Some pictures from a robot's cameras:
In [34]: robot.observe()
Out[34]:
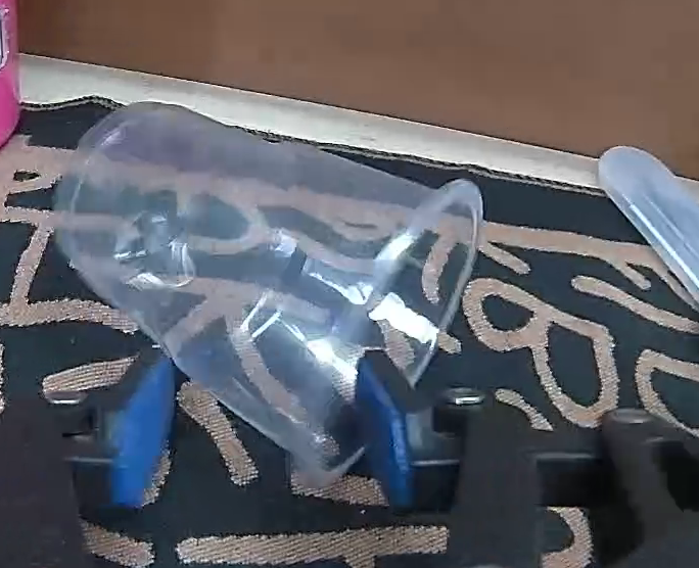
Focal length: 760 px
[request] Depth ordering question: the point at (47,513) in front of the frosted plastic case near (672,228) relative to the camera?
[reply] yes
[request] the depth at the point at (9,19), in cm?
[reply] Looks like 18.9cm.
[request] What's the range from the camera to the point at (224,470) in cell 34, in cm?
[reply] The camera is 15.7cm from the point at (224,470) in cell 34.
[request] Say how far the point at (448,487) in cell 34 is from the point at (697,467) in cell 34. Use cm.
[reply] Somewhere around 3.4cm.
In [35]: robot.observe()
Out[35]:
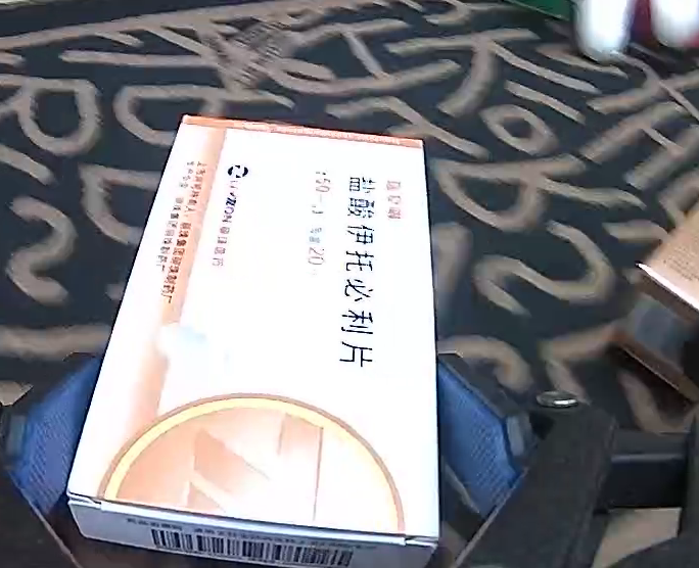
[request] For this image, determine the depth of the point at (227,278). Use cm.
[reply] Roughly 14.8cm.
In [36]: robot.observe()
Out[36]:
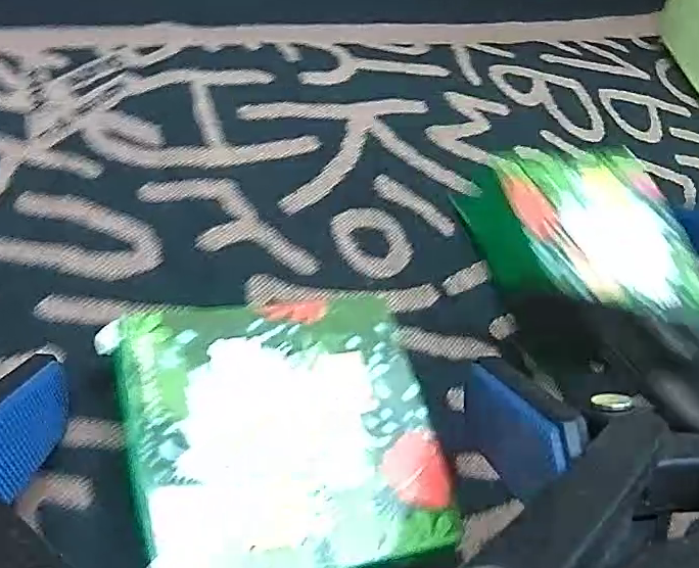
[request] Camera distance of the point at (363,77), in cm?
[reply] Its depth is about 24.3cm.
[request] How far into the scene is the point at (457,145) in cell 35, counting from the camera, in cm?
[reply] Depth: 23.5cm.
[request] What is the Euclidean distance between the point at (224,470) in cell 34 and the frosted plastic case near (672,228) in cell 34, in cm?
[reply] Close to 16.6cm.
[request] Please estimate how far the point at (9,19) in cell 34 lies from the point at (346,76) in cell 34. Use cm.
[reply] Roughly 11.3cm in a straight line.
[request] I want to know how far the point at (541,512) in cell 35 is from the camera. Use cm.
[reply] The depth is 7.5cm.
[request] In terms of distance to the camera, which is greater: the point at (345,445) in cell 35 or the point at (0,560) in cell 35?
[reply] The point at (345,445) in cell 35 is the farther one.
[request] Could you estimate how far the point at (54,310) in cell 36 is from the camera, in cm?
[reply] Maybe 16.2cm.
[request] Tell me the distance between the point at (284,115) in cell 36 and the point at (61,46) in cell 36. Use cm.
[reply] Estimated: 7.2cm.
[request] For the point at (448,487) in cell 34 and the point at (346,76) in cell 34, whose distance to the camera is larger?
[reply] That would be the point at (346,76) in cell 34.
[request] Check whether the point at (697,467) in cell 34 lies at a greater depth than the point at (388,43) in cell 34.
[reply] no
